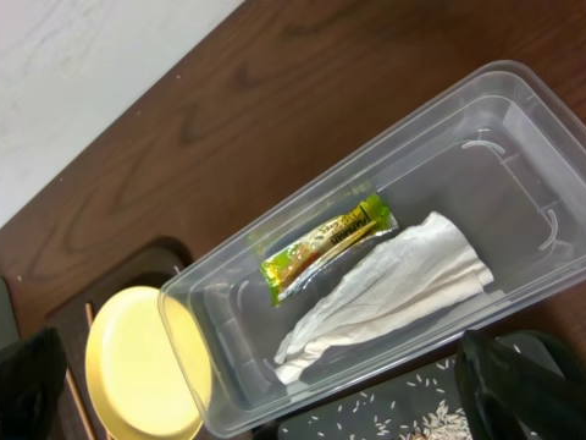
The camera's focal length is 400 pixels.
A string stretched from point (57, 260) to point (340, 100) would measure 17 in.
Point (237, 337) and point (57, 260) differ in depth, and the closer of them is point (237, 337).
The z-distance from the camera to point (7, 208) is 22 in.
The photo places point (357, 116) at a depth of 15 in.
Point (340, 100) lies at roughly 16 in from the camera.
